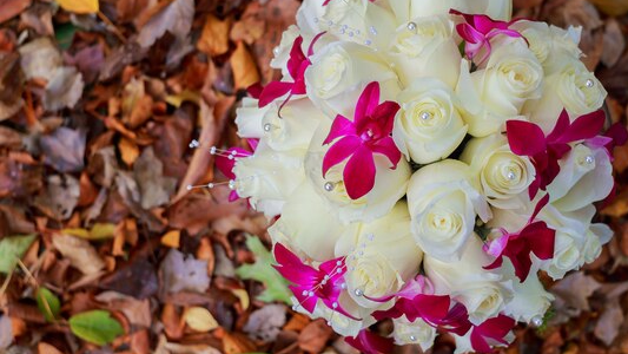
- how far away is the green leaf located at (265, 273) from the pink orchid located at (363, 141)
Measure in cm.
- 32.4cm
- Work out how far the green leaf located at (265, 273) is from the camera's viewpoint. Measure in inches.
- 37.4in
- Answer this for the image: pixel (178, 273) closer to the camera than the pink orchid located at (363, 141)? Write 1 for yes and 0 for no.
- 0
